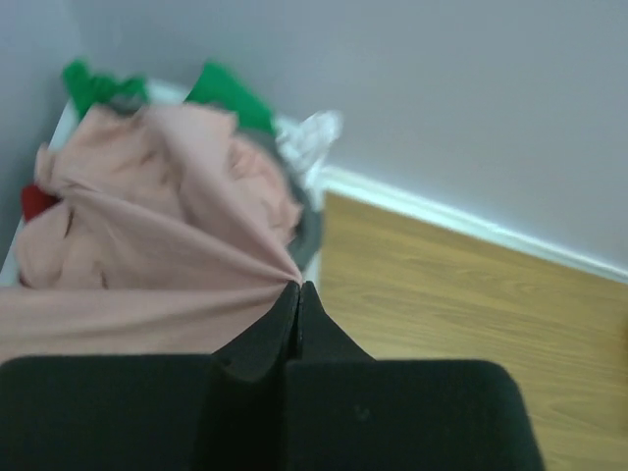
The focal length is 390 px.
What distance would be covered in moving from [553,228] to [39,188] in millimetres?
688

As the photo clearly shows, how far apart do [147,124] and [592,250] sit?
0.723 meters

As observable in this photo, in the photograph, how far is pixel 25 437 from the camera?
29mm

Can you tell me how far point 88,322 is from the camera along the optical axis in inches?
10.21

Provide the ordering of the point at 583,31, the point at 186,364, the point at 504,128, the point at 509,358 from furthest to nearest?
1. the point at 509,358
2. the point at 504,128
3. the point at 583,31
4. the point at 186,364

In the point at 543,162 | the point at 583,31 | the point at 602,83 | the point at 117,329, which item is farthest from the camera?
the point at 543,162

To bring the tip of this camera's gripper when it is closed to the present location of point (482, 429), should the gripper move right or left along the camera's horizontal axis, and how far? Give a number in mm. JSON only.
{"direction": "right", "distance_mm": 19}

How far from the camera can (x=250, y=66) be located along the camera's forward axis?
41.1 cm

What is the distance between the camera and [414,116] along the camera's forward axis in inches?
17.31

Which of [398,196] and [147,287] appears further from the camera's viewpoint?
[398,196]

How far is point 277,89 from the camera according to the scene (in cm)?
43.6

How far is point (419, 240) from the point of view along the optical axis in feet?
1.911

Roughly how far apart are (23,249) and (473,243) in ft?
1.885

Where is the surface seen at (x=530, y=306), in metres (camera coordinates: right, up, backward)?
(0.341, -0.106, -0.608)

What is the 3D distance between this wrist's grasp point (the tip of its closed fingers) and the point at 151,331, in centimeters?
16.4

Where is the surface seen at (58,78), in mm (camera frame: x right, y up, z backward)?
(-271, 170, -398)

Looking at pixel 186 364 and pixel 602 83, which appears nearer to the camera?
pixel 186 364

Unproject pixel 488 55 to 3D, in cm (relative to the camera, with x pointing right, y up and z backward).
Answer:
(15.8, 17.0, -35.0)

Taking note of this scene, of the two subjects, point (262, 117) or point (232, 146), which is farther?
point (262, 117)

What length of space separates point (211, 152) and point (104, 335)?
15.9 centimetres

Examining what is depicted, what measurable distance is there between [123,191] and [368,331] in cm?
34.0

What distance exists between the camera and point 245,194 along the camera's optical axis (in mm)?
319

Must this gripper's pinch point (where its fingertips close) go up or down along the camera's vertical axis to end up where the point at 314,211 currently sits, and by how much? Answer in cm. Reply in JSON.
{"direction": "up", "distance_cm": 4.8}

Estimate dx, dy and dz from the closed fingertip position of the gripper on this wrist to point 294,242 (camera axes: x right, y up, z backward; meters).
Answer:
(-0.015, 0.016, -0.222)

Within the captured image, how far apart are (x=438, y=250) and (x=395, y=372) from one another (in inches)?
22.95

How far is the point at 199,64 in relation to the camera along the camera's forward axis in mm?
421

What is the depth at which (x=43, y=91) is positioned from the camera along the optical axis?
37.9 centimetres
